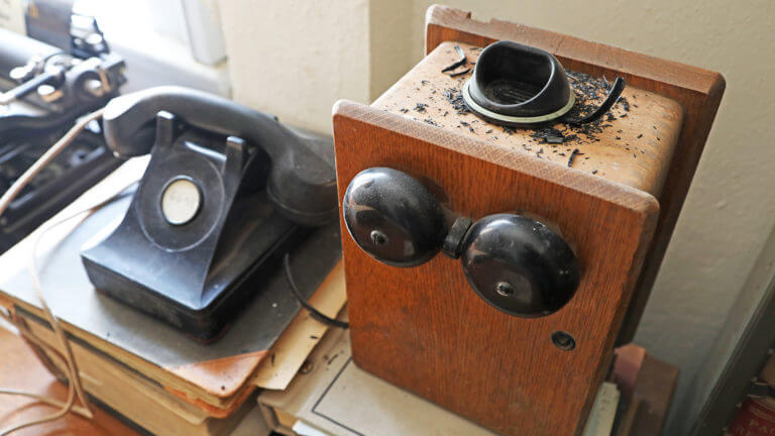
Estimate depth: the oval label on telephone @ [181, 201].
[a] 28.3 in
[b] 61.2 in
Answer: [a]
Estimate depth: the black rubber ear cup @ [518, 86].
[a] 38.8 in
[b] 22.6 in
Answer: [b]
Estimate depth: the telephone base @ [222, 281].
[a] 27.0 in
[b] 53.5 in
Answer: [a]
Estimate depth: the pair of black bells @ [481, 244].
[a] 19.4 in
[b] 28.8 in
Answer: [a]
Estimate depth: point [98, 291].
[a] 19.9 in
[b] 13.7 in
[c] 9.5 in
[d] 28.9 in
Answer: [d]
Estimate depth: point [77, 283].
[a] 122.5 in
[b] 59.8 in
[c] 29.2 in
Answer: [c]
